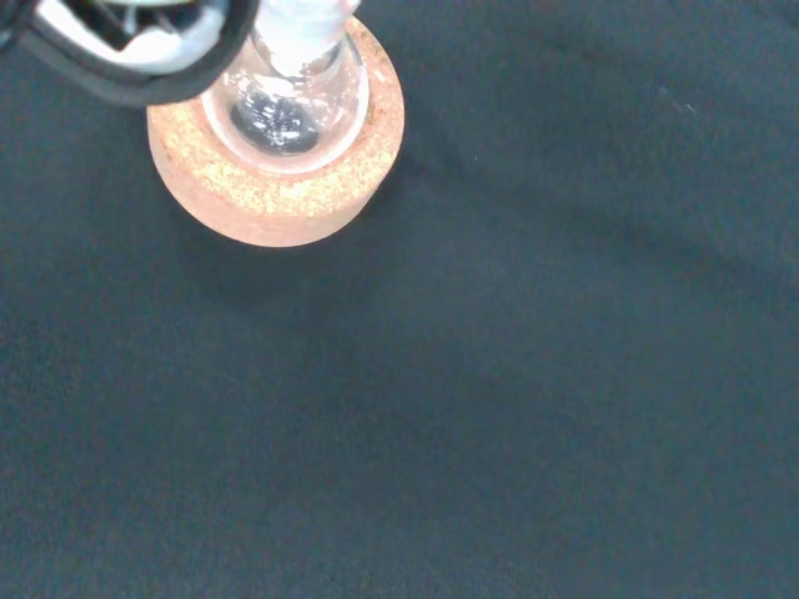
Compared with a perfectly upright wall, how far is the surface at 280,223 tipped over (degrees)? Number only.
6
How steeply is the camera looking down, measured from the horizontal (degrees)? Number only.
68
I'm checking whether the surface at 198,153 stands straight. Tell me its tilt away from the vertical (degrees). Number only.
83
